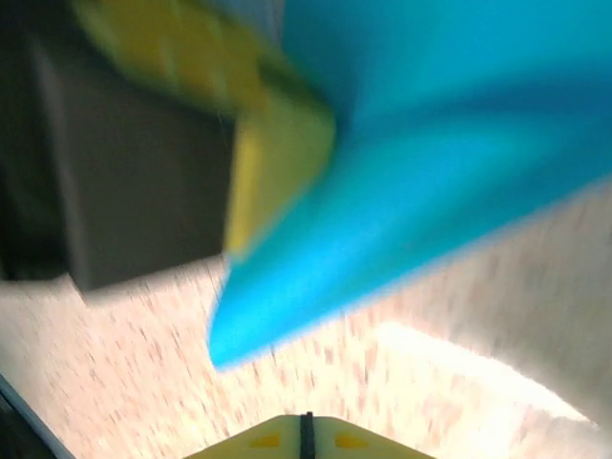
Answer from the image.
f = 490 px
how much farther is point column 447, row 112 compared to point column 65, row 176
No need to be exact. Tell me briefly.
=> 2 centimeters more distance.
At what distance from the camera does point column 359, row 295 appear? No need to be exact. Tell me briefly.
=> Looks like 12 centimeters.
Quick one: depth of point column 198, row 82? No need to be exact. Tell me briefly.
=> Close to 10 centimeters.
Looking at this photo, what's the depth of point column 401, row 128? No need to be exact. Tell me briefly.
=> Depth: 12 centimeters.
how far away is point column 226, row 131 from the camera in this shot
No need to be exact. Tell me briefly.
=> 9 centimeters from the camera.
